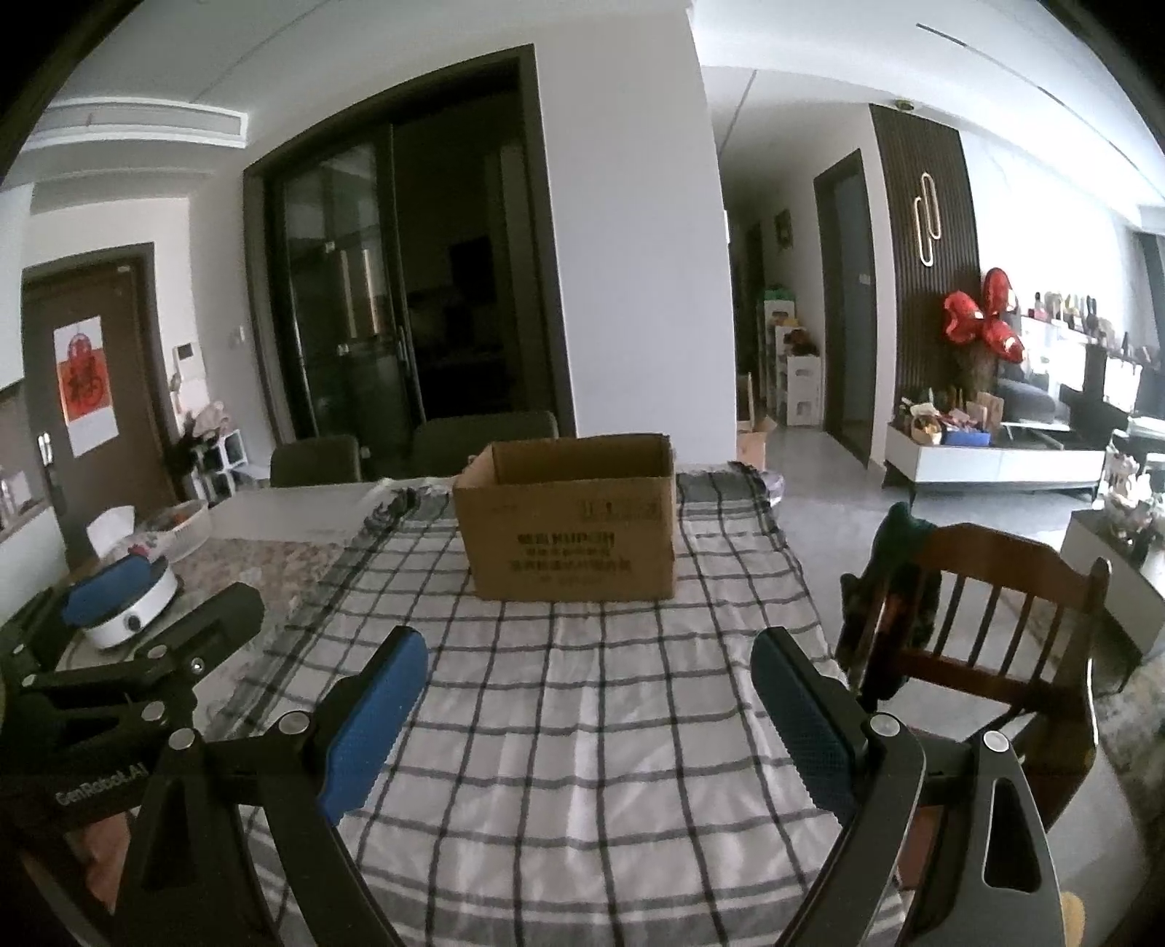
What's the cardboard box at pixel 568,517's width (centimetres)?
Approximately 22.9 cm.
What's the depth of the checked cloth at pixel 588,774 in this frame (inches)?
The camera is 11.7 in from the checked cloth at pixel 588,774.
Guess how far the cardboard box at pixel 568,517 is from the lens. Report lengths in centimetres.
I'd estimate 45.2 cm.
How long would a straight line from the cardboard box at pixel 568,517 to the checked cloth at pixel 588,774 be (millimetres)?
The distance is about 247 mm.
